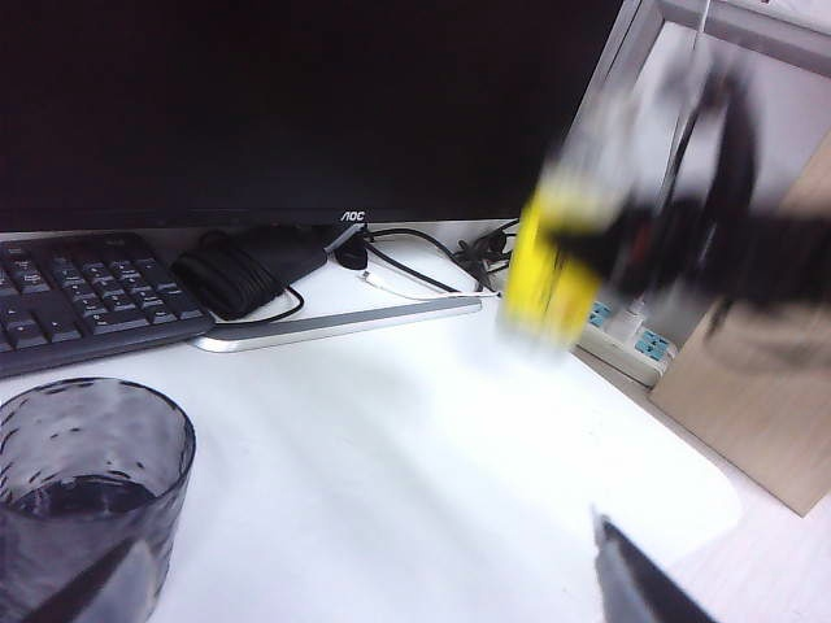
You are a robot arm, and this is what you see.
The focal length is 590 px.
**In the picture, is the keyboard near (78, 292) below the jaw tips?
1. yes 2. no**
2.

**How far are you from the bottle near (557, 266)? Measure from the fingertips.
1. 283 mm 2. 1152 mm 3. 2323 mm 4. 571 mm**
1.

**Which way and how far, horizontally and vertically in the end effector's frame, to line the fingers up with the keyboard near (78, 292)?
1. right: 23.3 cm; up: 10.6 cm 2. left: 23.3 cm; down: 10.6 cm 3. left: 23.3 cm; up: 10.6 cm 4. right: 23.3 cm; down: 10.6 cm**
2.

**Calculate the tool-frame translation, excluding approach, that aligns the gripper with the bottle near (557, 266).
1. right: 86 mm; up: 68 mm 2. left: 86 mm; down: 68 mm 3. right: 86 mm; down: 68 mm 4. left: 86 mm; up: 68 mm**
3.

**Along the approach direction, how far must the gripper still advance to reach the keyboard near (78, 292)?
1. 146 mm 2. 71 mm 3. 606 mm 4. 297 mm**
4.

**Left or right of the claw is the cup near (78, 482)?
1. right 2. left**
2.

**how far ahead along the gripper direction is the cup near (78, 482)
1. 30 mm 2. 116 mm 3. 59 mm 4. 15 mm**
2.

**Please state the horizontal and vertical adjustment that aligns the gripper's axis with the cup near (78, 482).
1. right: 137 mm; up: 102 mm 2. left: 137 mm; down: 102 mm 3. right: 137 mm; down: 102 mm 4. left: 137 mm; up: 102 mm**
2.

